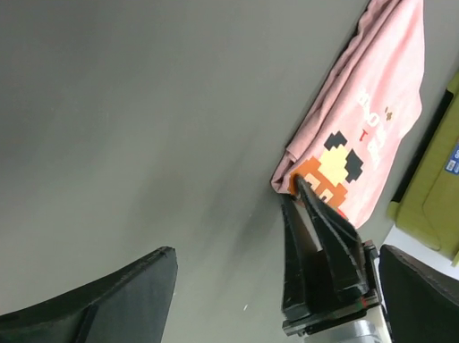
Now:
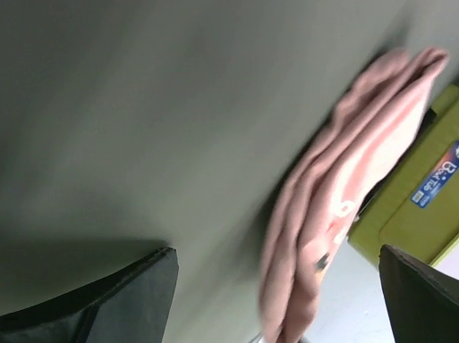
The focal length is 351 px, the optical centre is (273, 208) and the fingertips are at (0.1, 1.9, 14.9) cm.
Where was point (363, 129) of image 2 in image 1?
[378, 33]
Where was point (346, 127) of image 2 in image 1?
[367, 32]
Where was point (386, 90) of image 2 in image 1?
[388, 7]
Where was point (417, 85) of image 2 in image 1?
[408, 0]
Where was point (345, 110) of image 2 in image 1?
[365, 22]
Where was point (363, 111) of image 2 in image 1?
[376, 22]
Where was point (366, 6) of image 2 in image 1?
out of view
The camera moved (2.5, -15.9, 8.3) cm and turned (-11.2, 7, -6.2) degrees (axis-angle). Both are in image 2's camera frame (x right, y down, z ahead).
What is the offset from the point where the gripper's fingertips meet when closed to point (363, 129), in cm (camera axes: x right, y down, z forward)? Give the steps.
In image 1: (378, 33)
Lens distortion: small
Corrected for the turn = (378, 33) rotated by (11.2, -7, 6.2) degrees = (366, -43)
Shift in y = -43 - 129 = -172 px
Pixels from centre = -43 - 208 = -251 px
Depth = (focal length × move down - pixels from centre × move ahead) / shift = (351 × (-15.9) - (-251) × 8.3) / (-172) = (-5580.9 - (-2083.3)) / (-172) = -3497.6 / (-172) = 20.3 cm
Right of the camera = (x - centre x) × depth / focal length = (363 - 273) × 20.3 / 351 = 5.2 cm
Down from the camera = (y - centre y) × depth / focal length = (129 - 208) × 20.3 / 351 = -4.6 cm
From the fingertips = (right, down, depth) - fingertips = (5.2, -4.6, 20.3) - (0.1, 1.9, 14.9) = (5.1, -6.5, 5.4) cm
Between the fingers? no
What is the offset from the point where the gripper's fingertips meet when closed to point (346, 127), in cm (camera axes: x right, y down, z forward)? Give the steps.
In image 1: (367, 32)
Lens distortion: small
Corrected for the turn = (367, 32) rotated by (11.2, -7, 6.2) degrees = (355, -46)
Shift in y = -46 - 127 = -173 px
Pixels from centre = -46 - 208 = -254 px
Depth = (focal length × move down - pixels from centre × move ahead) / shift = (351 × (-15.9) - (-254) × 8.3) / (-173) = (-5580.9 - (-2108.2)) / (-173) = -3472.7 / (-173) = 20.1 cm
Right of the camera = (x - centre x) × depth / focal length = (346 - 273) × 20.1 / 351 = 4.2 cm
Down from the camera = (y - centre y) × depth / focal length = (127 - 208) × 20.1 / 351 = -4.6 cm
From the fingertips = (right, down, depth) - fingertips = (4.2, -4.6, 20.1) - (0.1, 1.9, 14.9) = (4.1, -6.5, 5.2) cm
Between the fingers? no
